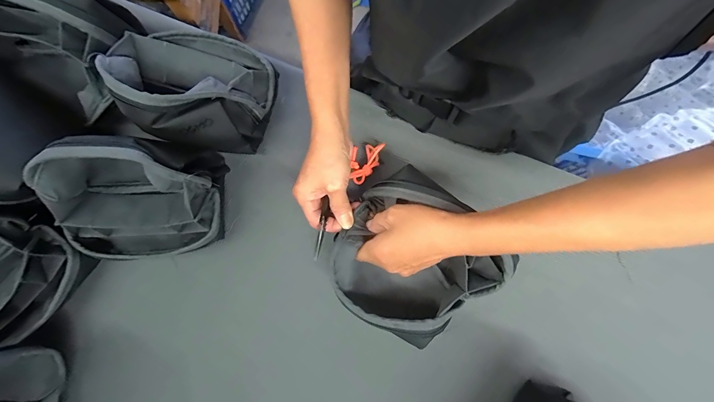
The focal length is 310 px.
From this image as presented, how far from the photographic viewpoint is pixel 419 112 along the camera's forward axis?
36.8 centimetres

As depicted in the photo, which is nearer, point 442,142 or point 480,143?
point 480,143

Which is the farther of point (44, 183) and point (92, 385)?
point (92, 385)

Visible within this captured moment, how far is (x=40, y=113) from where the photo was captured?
15.50 inches

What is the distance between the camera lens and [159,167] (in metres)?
0.281

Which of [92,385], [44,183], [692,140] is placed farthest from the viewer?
[692,140]

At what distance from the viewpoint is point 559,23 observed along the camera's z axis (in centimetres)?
16.6

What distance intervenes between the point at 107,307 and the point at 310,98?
0.346 meters

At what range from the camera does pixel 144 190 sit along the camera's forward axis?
1.141 ft

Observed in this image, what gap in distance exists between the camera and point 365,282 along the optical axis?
1.118 ft

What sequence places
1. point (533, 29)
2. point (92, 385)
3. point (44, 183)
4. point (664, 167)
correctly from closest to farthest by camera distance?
point (533, 29), point (664, 167), point (44, 183), point (92, 385)

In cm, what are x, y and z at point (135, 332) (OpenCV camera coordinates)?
(-27.0, 16.1, 37.5)

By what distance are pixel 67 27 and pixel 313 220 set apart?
1.139 feet

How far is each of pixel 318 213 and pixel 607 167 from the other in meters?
0.755

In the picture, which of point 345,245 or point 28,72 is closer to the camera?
point 345,245

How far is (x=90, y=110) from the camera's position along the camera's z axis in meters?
0.381

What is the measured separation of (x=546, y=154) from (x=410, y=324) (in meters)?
0.274

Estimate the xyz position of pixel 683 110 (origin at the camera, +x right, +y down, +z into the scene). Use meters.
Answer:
(0.727, -0.202, 0.685)

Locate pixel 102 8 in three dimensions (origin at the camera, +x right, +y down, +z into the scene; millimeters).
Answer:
(-276, -209, 332)

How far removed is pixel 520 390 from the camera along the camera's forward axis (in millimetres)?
345

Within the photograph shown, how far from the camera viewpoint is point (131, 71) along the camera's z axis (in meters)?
0.313

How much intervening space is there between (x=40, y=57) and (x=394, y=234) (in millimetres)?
505

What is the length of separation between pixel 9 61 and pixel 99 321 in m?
0.336
